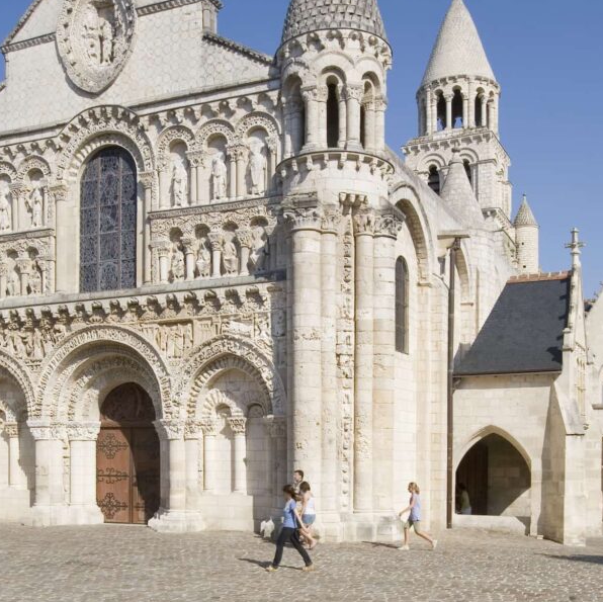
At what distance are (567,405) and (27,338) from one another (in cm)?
1343

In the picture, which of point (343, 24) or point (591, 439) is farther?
point (591, 439)

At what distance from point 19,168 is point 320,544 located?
13.3 m

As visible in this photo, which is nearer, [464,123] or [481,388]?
[481,388]

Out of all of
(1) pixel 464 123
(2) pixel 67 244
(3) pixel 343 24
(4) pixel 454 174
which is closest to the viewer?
(3) pixel 343 24

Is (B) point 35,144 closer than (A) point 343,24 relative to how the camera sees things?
No

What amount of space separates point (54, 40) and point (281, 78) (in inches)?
292

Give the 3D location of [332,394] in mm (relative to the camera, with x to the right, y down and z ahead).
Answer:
(649, 1944, 22733)

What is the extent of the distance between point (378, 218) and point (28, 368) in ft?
32.8

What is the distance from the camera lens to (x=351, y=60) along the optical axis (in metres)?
23.4

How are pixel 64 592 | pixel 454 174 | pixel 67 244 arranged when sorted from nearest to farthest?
pixel 64 592 → pixel 67 244 → pixel 454 174

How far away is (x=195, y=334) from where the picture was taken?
24716mm

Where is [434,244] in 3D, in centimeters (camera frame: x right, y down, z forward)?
(338, -145, 2717)

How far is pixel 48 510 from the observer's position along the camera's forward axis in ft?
86.6

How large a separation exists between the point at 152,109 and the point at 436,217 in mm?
8597

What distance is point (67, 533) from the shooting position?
78.9ft

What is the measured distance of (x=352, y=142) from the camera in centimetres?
2334

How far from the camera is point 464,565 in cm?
1903

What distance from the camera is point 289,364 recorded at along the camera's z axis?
75.2 feet

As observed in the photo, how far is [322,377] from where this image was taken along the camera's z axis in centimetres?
2267

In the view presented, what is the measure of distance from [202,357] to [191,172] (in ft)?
15.2

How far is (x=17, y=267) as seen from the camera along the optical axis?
2830cm

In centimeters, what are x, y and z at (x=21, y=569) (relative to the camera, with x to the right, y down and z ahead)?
(-456, 435, 1782)
